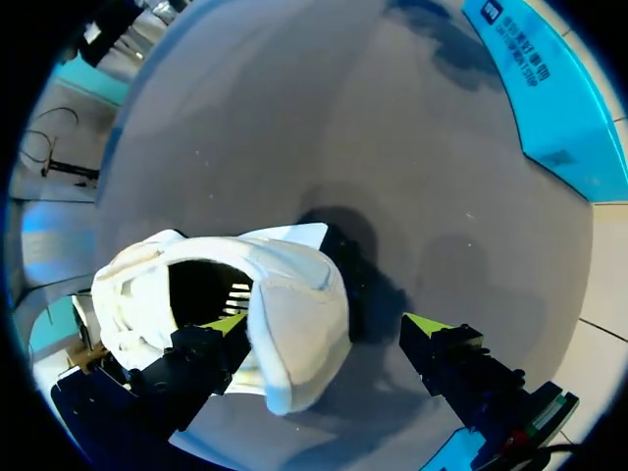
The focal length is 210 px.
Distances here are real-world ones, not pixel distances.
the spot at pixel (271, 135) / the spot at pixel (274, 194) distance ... 0.055 meters
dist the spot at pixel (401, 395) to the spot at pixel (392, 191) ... 0.212 meters
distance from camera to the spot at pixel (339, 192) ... 0.161 meters
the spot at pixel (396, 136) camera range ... 0.155 meters
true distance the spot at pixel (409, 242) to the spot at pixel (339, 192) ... 0.070 meters
